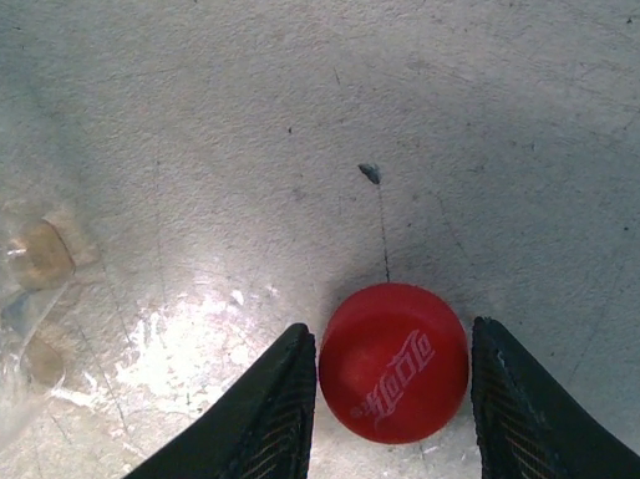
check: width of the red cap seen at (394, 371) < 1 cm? No
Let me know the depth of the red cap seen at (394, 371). 8.9 cm
